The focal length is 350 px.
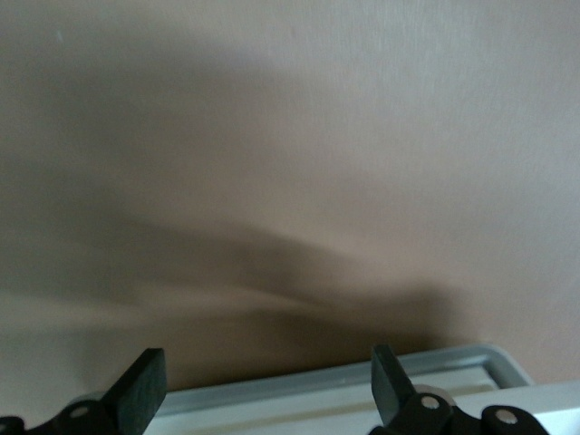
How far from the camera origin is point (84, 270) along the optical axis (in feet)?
0.62

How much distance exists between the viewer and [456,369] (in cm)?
22.0

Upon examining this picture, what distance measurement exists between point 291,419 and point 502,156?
0.19 metres

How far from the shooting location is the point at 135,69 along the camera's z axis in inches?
5.83

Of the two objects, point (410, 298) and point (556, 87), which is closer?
point (556, 87)

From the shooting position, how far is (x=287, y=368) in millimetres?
231

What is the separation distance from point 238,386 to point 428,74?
8.16 inches

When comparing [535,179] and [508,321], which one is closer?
[535,179]

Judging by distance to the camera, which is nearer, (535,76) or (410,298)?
(535,76)

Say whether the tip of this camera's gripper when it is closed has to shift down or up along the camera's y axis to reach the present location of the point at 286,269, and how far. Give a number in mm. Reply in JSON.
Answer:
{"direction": "up", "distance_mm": 35}

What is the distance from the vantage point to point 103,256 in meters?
0.19

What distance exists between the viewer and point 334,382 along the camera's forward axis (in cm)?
22.0

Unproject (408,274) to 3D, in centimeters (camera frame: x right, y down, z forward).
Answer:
(6.7, 3.0, 20.3)

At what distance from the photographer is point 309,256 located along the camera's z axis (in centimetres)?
19.4

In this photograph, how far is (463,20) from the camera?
14.7 centimetres

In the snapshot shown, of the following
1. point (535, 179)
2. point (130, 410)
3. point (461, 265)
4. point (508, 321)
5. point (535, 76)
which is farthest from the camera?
point (508, 321)

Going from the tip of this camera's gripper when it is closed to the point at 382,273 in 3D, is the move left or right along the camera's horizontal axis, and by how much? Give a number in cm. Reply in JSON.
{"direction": "right", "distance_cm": 6.2}

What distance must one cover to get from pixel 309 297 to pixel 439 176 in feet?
0.32

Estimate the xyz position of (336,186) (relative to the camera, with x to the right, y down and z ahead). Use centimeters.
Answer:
(2.2, -1.8, 17.6)

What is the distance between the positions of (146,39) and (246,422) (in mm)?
208

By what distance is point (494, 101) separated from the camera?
16.2cm

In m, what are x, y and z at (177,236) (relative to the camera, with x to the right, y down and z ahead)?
(-0.061, 0.008, 0.184)

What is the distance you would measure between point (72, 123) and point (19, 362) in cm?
16.2

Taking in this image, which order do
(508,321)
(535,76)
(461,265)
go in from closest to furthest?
1. (535,76)
2. (461,265)
3. (508,321)

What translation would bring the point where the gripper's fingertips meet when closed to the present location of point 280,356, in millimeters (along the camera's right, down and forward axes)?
(2, 25, 61)

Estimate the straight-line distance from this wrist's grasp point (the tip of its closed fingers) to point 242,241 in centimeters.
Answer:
5.9

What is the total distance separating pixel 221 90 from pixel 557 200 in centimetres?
18.2
